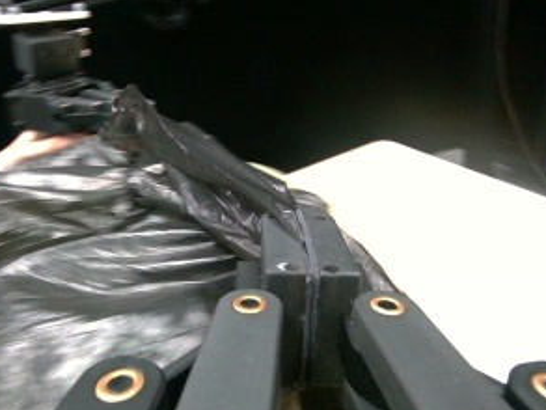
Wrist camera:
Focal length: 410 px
So how far is the spot at pixel column 418, row 174 from the spot at pixel column 109, row 112? Report lengths in cm. Round it.
~46 cm
What is the distance between the camera and the spot at pixel column 410, row 43? Report lengths in cm. Round it.
~136 cm
What's the camera depth reading for the spot at pixel column 435, row 295? Report lengths in cm. Round it.
~39 cm
Of the spot at pixel column 431, row 77 and the spot at pixel column 418, row 174, is the latter farther from the camera? (yes/no)
no
